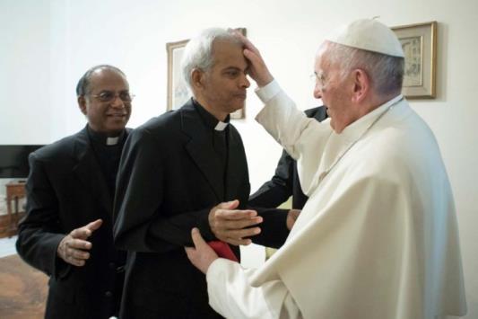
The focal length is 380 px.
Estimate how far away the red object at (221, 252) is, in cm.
125.6
